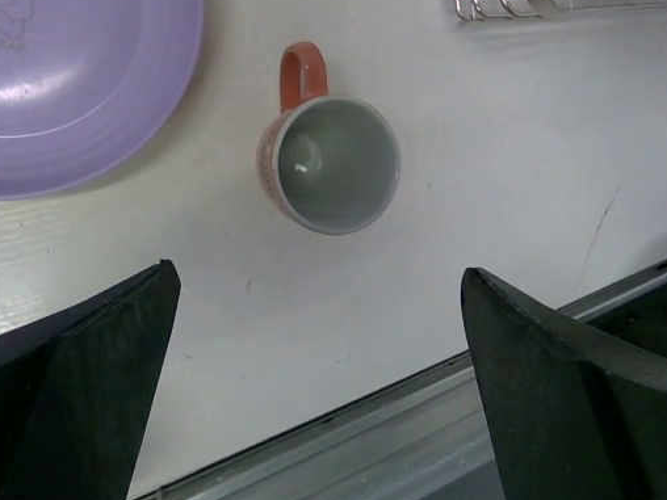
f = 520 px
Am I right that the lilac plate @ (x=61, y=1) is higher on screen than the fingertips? yes
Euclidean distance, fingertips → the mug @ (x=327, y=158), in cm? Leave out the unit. 19.1
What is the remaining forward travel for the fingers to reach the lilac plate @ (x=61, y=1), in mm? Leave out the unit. 171
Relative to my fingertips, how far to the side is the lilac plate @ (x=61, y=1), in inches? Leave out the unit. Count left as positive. 5.5
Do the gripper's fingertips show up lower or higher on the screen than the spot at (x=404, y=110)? lower
